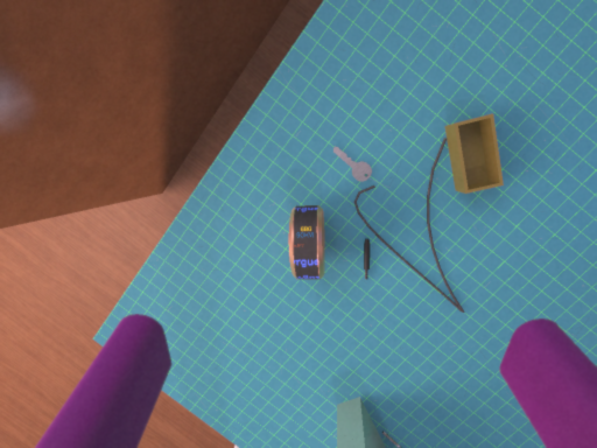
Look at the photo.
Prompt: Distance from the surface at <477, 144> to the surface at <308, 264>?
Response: 9 inches

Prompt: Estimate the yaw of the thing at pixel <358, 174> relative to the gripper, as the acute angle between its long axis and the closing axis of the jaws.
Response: 40 degrees

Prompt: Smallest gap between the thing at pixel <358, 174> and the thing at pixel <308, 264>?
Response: 2 inches

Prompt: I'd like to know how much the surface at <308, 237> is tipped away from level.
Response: 21 degrees

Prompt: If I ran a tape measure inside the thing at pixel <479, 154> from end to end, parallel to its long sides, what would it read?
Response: 3 inches

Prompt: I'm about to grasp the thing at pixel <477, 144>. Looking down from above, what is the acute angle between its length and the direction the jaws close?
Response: 76 degrees

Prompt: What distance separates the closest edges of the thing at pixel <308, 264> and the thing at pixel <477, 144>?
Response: 6 inches

